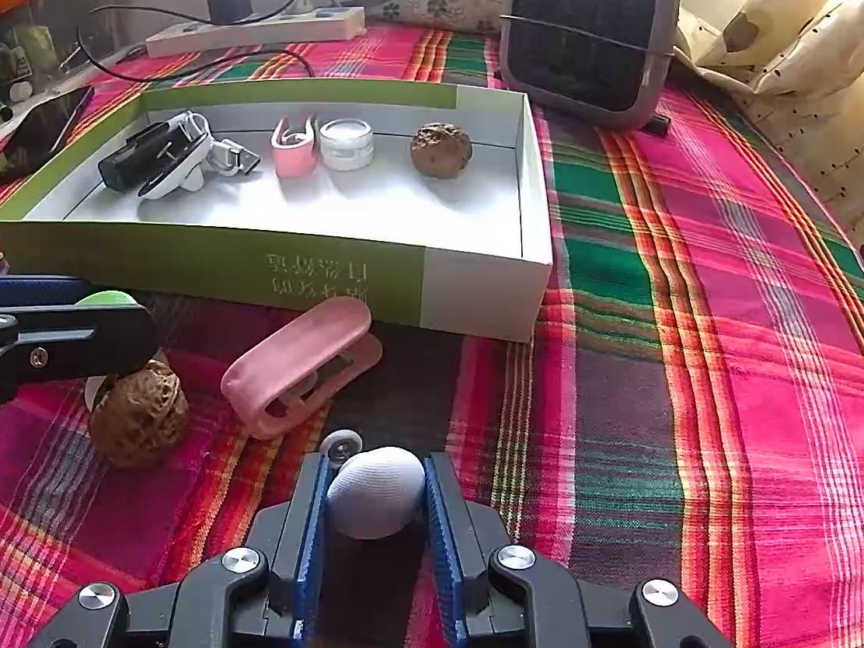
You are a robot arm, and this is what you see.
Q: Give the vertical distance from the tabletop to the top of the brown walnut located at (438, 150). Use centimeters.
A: 2.6 centimeters
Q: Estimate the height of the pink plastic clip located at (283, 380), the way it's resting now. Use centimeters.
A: 2.4 centimeters
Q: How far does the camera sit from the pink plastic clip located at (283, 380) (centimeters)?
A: 12.5 centimeters
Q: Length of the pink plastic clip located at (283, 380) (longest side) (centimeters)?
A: 4.6 centimeters
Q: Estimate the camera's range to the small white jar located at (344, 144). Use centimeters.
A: 21.9 centimeters
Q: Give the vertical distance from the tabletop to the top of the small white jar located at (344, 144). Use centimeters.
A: 2.0 centimeters
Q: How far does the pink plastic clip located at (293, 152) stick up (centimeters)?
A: 2.0 centimeters
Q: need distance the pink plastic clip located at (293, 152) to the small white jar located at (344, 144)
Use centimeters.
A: 2.5 centimeters
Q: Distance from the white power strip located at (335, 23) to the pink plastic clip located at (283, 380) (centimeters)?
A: 43.8 centimeters
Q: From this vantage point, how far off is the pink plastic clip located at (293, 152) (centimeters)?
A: 21.7 centimeters
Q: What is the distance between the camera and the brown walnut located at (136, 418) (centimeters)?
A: 11.6 centimeters
